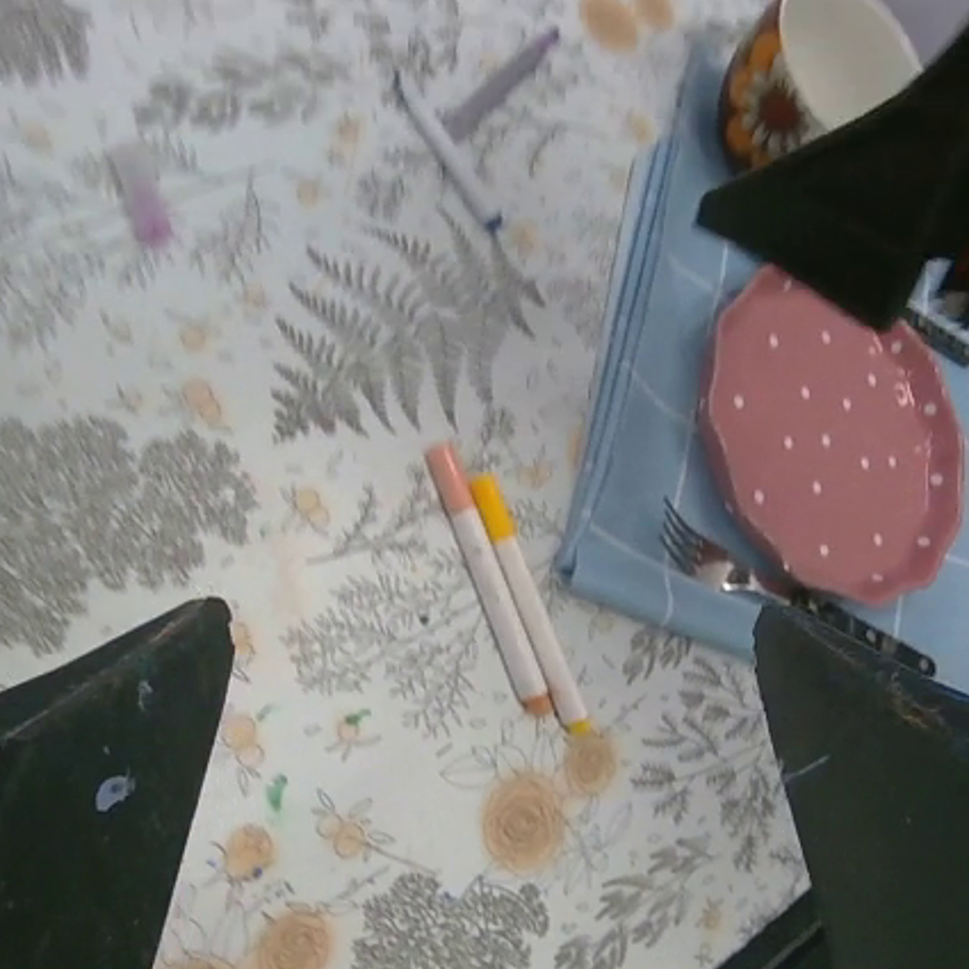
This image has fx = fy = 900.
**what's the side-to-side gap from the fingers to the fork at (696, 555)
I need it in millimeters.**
99 mm to the right

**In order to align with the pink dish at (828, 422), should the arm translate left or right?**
right

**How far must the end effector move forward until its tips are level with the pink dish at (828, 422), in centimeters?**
approximately 28.4 cm

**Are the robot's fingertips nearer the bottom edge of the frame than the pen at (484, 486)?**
yes

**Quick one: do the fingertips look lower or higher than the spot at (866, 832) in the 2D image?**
higher

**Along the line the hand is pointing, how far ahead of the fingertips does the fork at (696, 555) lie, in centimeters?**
approximately 19.1 cm

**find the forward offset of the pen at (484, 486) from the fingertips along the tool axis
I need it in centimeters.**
approximately 18.2 cm

